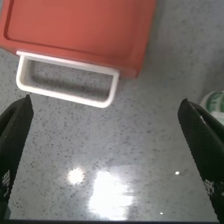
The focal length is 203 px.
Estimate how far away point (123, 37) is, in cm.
24.3
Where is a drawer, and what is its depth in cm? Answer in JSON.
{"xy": [79, 28], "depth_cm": 25.1}
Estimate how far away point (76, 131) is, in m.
0.329
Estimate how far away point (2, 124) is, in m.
0.098
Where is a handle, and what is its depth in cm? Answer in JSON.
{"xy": [68, 96], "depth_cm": 28.5}
